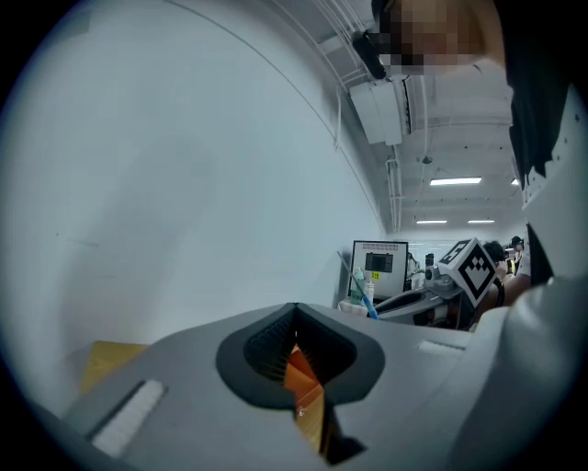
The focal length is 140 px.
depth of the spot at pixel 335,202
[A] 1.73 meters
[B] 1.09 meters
B
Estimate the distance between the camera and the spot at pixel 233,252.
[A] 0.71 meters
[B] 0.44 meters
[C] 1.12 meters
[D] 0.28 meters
B
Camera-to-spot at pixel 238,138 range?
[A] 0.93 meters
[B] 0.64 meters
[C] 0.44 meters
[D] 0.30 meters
C
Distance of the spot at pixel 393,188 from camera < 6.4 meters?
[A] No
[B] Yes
B
